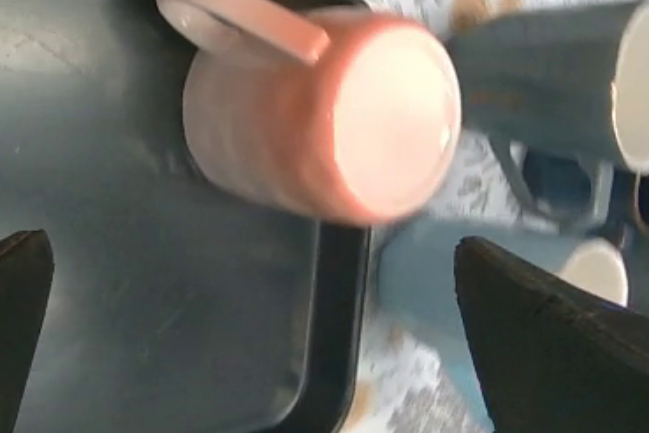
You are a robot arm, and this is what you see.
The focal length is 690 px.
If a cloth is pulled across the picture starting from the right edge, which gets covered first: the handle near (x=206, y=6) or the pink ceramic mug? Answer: The pink ceramic mug.
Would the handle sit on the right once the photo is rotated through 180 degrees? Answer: Yes.
